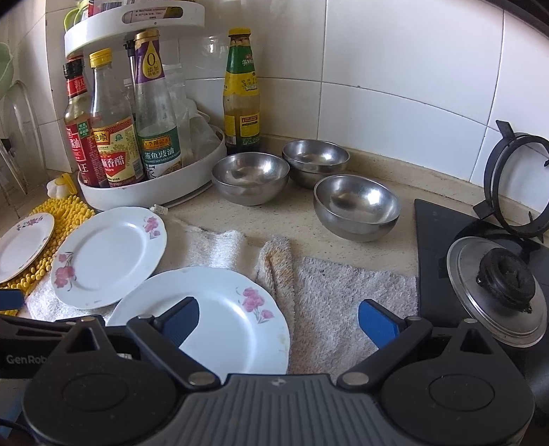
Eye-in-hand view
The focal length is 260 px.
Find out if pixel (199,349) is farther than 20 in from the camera no
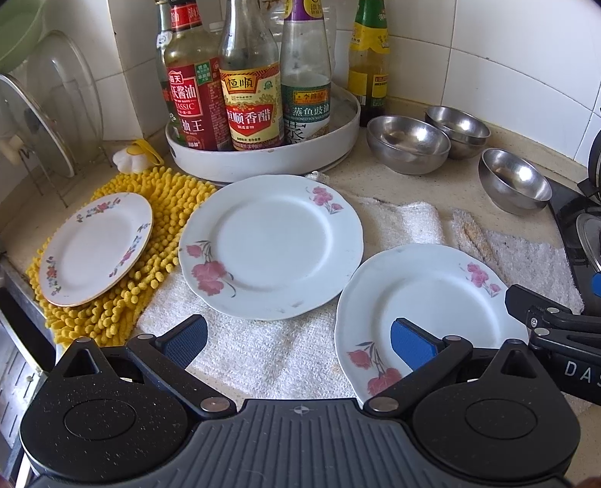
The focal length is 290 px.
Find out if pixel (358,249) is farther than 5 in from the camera yes
